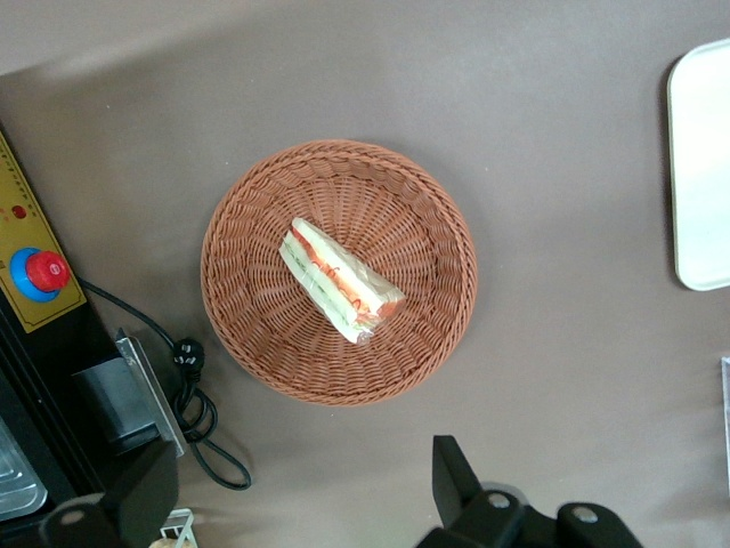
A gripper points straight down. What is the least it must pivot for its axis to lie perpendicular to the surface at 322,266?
About 41°.
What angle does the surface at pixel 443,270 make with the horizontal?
About 58°.
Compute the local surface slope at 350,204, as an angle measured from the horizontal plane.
About 2°.
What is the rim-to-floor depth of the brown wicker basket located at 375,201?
About 44 millimeters.
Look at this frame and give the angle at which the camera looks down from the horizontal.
About 75°.
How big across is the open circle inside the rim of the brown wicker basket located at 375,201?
About 273 millimeters.
